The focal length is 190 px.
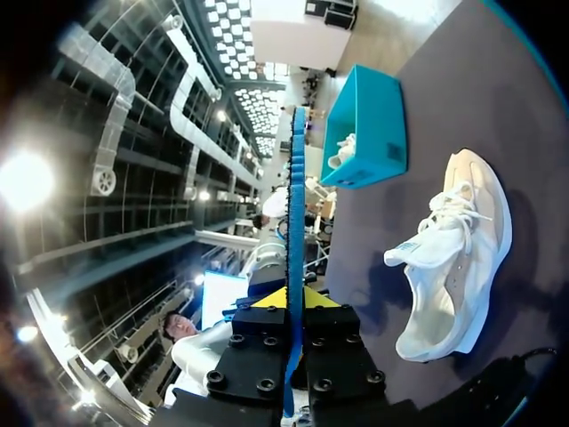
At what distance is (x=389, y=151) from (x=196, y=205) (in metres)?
7.474

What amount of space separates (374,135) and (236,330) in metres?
0.431

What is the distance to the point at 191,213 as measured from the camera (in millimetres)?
6456

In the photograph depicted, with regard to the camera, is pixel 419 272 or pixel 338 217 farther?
pixel 338 217

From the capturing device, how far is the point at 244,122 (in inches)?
278.89

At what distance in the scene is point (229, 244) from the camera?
642.8cm

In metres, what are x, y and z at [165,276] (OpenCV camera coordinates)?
(-4.257, 1.861, 4.784)

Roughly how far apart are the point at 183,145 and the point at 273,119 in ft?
12.188

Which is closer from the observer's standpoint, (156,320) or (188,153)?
(156,320)

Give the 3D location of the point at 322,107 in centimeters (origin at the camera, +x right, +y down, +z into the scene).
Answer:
(83.2, -367.7, 535.1)

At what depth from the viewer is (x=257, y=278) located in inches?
9.80

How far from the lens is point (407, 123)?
0.366 metres

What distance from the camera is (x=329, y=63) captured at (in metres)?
4.274

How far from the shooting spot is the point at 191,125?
478.5cm

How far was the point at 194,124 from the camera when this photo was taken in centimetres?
489.8

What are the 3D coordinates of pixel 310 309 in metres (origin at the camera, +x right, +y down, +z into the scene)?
(0.007, 0.045, 0.086)

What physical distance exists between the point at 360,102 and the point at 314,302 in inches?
17.39

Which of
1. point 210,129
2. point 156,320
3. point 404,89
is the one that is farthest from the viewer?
point 210,129

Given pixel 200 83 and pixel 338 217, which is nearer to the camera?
pixel 338 217

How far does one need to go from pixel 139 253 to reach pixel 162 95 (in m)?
4.333

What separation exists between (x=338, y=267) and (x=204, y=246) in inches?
284.57

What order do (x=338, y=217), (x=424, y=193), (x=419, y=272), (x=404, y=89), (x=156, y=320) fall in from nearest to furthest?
(x=419, y=272), (x=424, y=193), (x=404, y=89), (x=338, y=217), (x=156, y=320)

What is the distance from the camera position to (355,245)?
653 mm
